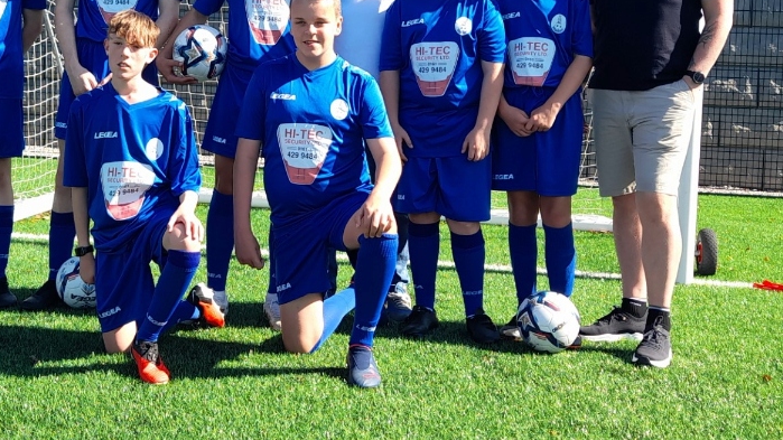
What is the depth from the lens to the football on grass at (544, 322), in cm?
388.7
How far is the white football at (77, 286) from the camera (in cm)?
435.5
